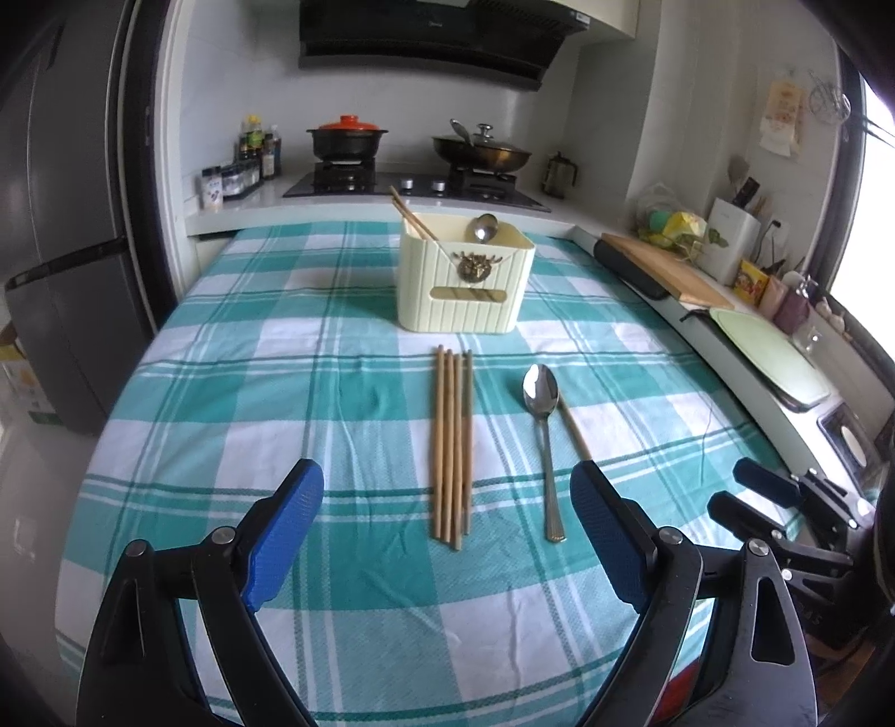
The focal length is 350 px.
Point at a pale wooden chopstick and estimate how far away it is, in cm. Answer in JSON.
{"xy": [458, 359], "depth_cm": 40.3}
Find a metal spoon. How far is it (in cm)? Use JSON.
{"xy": [538, 385], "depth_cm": 36.6}
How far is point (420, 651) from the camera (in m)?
0.17
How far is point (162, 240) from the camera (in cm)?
57.4
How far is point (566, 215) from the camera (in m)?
0.95
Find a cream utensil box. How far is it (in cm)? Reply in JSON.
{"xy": [455, 286], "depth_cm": 40.9}
